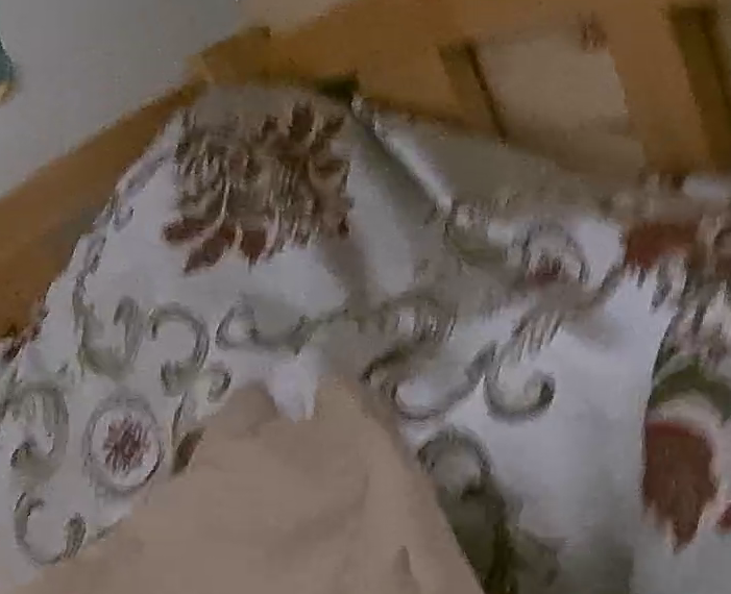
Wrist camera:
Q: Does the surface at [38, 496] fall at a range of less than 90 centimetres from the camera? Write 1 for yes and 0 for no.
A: 1
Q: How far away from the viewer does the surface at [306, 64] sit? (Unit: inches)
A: It's roughly 26.6 inches from the lens.
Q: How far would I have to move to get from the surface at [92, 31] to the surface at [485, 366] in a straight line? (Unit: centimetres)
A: Around 67.8 centimetres, point to point.
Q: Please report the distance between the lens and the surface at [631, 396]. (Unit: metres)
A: Roughly 0.217 metres.
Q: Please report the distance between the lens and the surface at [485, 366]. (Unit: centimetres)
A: Roughly 28.7 centimetres from the viewpoint.
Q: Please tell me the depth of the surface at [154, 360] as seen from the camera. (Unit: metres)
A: Approximately 0.504 metres.
